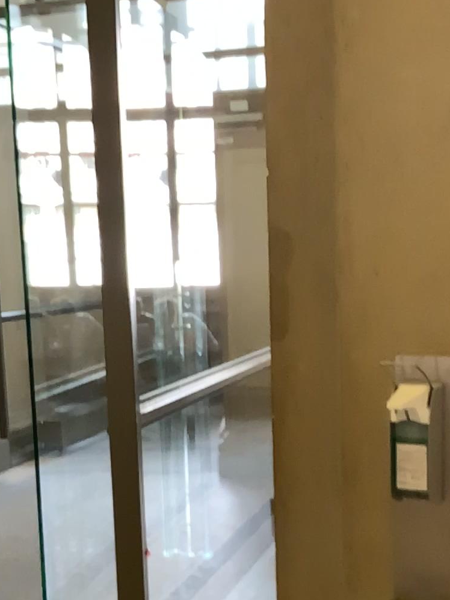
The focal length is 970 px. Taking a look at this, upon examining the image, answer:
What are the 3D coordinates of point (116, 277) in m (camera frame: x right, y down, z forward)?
(-0.28, -0.06, 2.53)

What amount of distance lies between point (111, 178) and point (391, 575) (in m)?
1.20

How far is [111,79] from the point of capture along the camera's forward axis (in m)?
2.50

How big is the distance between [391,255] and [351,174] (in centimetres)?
20

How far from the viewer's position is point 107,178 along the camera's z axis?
246 centimetres

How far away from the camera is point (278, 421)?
2511mm

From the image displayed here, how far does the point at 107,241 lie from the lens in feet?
8.27

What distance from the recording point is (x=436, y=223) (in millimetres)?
2099

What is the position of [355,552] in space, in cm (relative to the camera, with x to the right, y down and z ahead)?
(31, 61, 227)

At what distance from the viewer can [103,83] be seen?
250cm

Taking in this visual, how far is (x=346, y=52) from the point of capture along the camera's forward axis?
7.13 feet

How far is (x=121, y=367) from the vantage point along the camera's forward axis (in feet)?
8.31

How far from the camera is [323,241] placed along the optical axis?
241 centimetres

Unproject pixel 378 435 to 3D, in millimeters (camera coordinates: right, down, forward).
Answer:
(337, 297, 2107)
